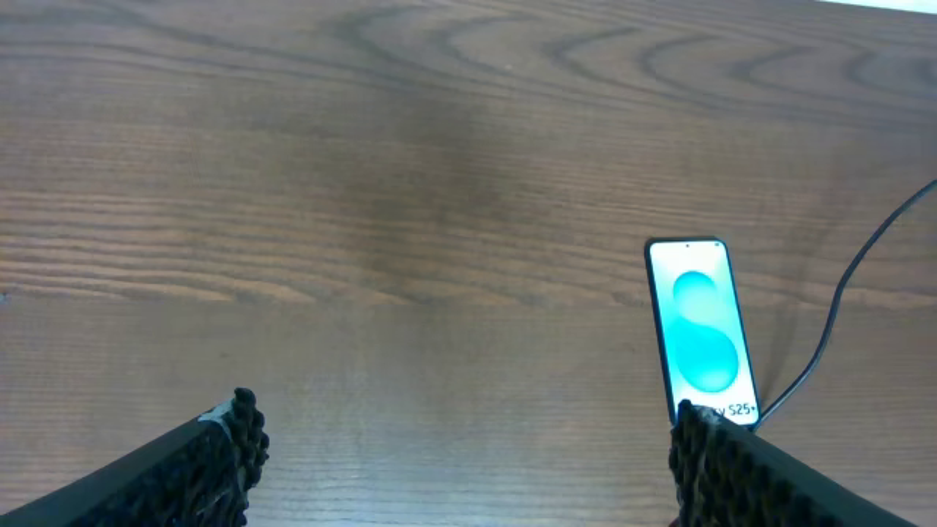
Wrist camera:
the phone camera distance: 39.9 centimeters.
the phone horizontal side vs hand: Right.
